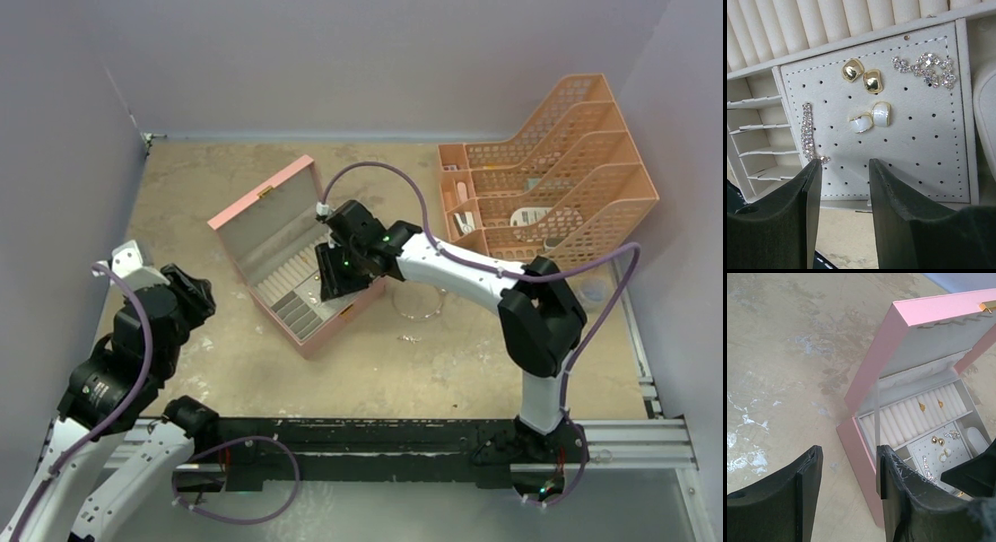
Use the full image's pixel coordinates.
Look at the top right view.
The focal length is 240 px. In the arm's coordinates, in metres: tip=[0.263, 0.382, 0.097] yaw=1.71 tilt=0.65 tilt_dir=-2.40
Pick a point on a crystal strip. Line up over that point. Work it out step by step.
Crystal strip: pixel (807, 132)
Where the gripper would land: (849, 159)
Offset right in the picture ~ -0.029 m
Offset up in the picture ~ 0.014 m
Picture right, in the arm's axes = (cos(yaw), sin(yaw)) = (cos(1.71), sin(1.71)) = (-0.139, 0.990)
Picture up, in the arm's axes = (-sin(yaw), cos(yaw)) = (-0.990, -0.139)
Move = offset right * picture right + offset up * picture up = -0.029 * (-0.139, 0.990) + 0.014 * (-0.990, -0.139) = (-0.010, -0.031) m
New position = tip + move = (0.263, 0.382) + (-0.010, -0.031) = (0.253, 0.351) m
Length of the move = sqrt((-0.010)**2 + (-0.031)**2) = 0.033 m
Already lined up (within 0.02 m)? 0.033 >= 0.02, so no
